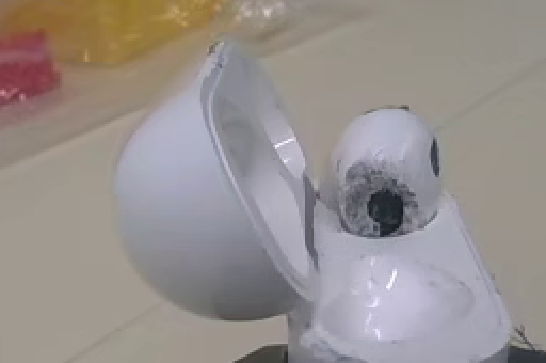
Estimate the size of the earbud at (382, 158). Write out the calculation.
Real span ≈ 1.2 cm
Opposite edges: (382, 109), (382, 235)
Span in the image = 235 − 109 = 126 px
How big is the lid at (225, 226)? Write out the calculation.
Real span ≈ 2.1 cm
Opposite edges: (168, 101), (268, 317)
Span in the image = √((268 − 168)² + (317 − 101)²) = 238 px
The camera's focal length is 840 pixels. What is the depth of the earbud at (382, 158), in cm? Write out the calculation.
Distance = focal length × real span ÷ span in the image = 840 × 1.2 ÷ 126 = 8.0 cm
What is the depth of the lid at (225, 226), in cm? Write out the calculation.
Distance = focal length × real span ÷ span in the image = 840 × 2.1 ÷ 238 = 7.4 cm
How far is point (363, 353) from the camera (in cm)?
6.9
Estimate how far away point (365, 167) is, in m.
0.076
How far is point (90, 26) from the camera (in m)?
0.517
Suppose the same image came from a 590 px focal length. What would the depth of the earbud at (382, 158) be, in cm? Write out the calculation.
Distance = focal length × real span ÷ span in the image = 590 × 1.2 ÷ 126 = 5.6 cm
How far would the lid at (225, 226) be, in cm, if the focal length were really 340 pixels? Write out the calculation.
Distance = focal length × real span ÷ span in the image = 340 × 2.1 ÷ 238 = 3.0 cm
